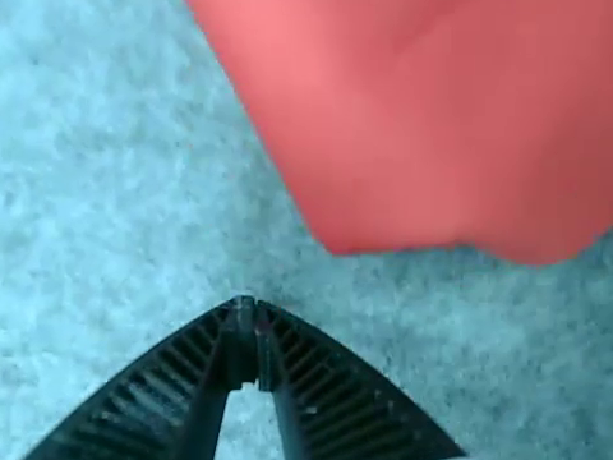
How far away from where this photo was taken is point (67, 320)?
0.433ft

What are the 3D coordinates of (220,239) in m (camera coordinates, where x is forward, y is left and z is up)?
(0.130, 0.019, -0.002)

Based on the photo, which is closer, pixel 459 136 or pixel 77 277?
pixel 459 136

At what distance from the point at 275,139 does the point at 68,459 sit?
6.6cm

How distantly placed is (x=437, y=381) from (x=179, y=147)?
80mm

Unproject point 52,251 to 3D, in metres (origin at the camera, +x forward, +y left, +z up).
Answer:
(0.129, 0.057, -0.005)

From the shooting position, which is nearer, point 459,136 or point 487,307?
point 459,136

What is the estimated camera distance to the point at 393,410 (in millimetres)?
94

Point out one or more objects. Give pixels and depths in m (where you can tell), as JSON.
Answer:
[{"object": "worktop", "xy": [22, 168], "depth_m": 0.125}, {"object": "red shirt", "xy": [456, 78]}]

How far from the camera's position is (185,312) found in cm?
13.3

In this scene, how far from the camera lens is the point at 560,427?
142 millimetres

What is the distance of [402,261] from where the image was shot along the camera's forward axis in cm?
13.3

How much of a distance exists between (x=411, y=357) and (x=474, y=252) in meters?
0.03

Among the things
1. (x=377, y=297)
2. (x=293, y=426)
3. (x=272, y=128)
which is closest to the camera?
(x=293, y=426)

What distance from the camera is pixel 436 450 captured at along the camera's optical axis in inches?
3.37

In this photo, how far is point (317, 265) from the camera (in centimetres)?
13.2

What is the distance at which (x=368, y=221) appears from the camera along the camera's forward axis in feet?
0.38

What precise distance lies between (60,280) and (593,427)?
0.423 ft
